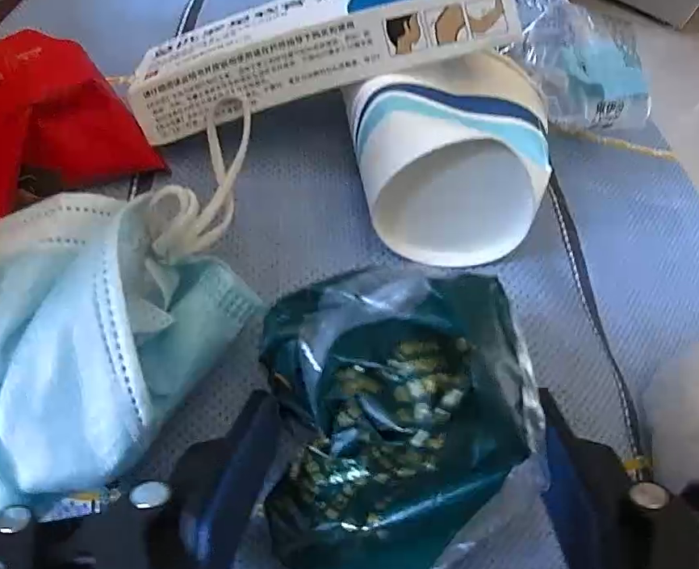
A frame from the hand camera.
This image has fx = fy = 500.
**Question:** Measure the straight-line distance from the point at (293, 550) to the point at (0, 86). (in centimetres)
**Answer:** Roughly 14.8 centimeters in a straight line.

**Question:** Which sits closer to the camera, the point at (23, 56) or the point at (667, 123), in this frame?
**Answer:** Closer: the point at (23, 56)

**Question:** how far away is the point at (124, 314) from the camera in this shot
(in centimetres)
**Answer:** Somewhere near 8.2 centimeters.

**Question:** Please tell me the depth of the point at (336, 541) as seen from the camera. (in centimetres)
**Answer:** It's about 8.8 centimeters away.

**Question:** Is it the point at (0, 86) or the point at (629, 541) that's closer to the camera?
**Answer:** That would be the point at (629, 541).

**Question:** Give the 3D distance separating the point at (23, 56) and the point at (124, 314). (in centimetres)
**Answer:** That's roughly 10.4 centimeters.

